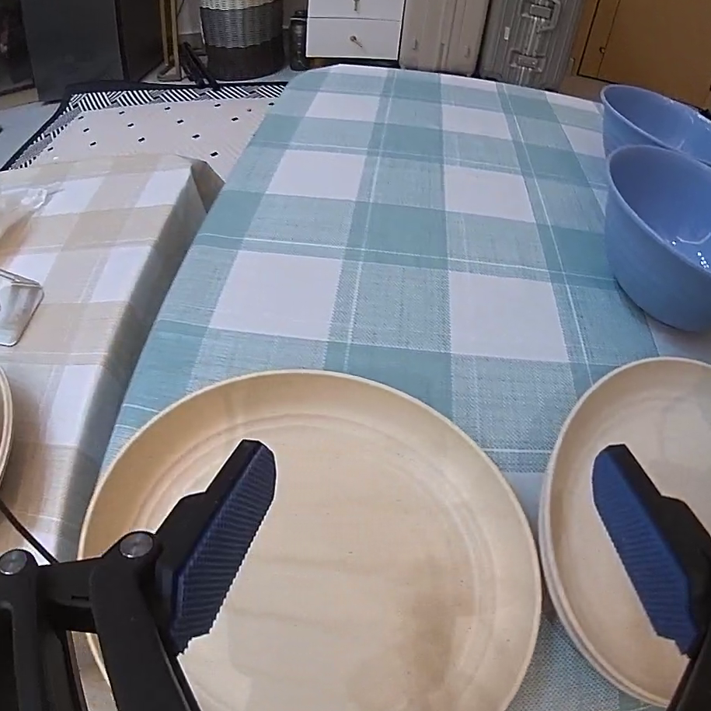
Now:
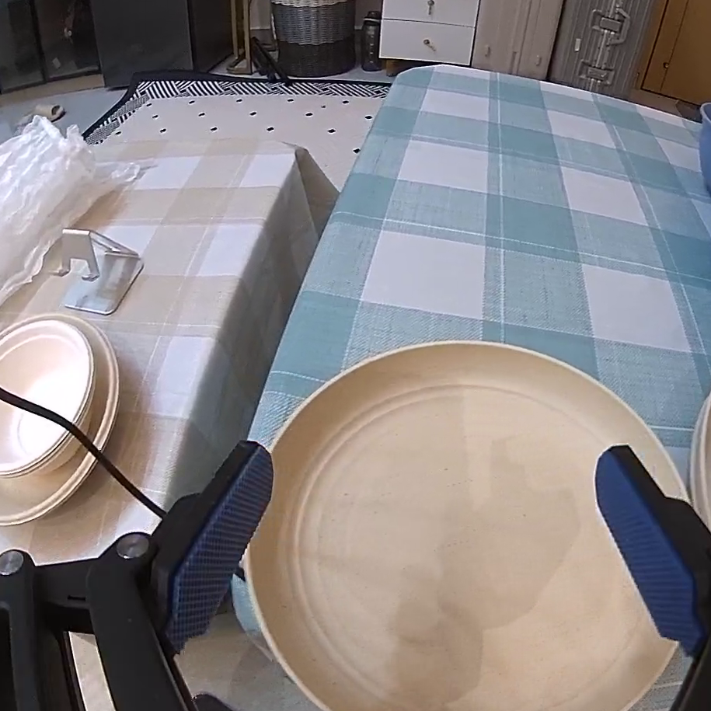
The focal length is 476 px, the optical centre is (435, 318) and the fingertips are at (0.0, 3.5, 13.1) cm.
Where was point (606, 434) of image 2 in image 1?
[444, 464]
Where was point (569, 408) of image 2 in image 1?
[404, 435]
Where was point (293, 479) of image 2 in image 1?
[125, 514]
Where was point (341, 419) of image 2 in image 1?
[171, 453]
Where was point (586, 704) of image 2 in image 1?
out of view
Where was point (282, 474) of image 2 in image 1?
[114, 509]
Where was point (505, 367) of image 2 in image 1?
[335, 396]
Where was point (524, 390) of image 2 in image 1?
[357, 418]
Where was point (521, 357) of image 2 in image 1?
[350, 384]
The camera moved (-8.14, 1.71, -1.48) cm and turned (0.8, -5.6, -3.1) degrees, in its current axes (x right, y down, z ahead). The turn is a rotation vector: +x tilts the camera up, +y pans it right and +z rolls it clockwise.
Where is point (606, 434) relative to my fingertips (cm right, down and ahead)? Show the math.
In image 1: (444, 464)
Lens distortion: too large to triangulate
Depth ≈ 28.1 cm
Right of the camera ≈ 10.8 cm
Down from the camera ≈ 7.4 cm
Offset = (right, down, depth) − fingertips = (10.8, 7.4, 28.1) − (0.0, 3.5, 13.1) = (10.8, 3.9, 15.0) cm
Would closing now pinch that exact spot? no
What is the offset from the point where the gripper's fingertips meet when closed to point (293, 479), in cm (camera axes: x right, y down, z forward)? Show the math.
In image 1: (125, 514)
Lens distortion: too large to triangulate
Depth ≈ 23.6 cm
Right of the camera ≈ -7.6 cm
Down from the camera ≈ 8.6 cm
Offset = (right, down, depth) − fingertips = (-7.6, 8.6, 23.6) − (0.0, 3.5, 13.1) = (-7.6, 5.1, 10.5) cm
Would closing now pinch that exact spot? no
